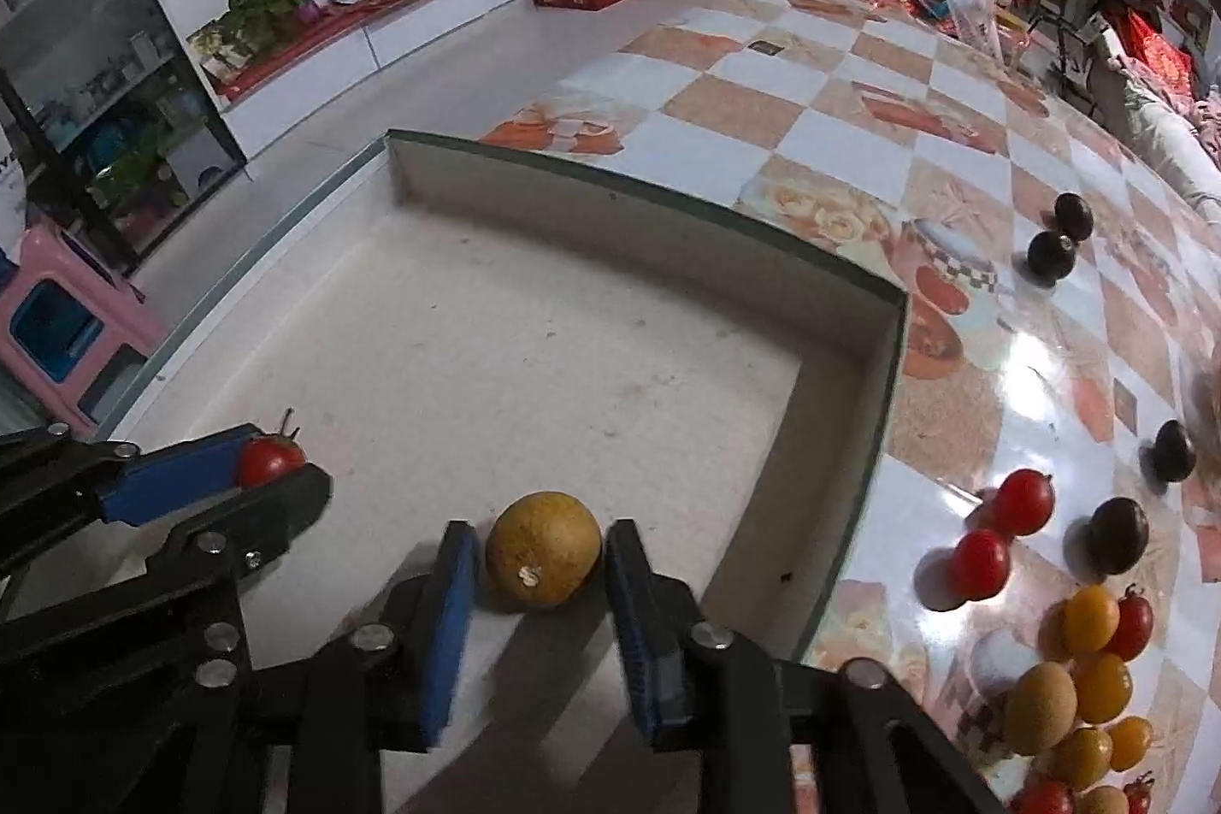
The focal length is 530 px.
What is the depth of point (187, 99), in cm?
106.6
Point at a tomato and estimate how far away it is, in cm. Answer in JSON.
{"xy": [268, 458], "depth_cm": 13.9}
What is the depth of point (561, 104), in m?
0.252
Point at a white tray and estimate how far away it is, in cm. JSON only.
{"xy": [551, 353], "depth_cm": 16.5}
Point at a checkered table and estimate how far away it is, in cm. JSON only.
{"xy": [849, 79], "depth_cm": 24.6}
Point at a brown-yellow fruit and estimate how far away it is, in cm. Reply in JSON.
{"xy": [542, 548], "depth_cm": 10.7}
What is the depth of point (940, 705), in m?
0.095
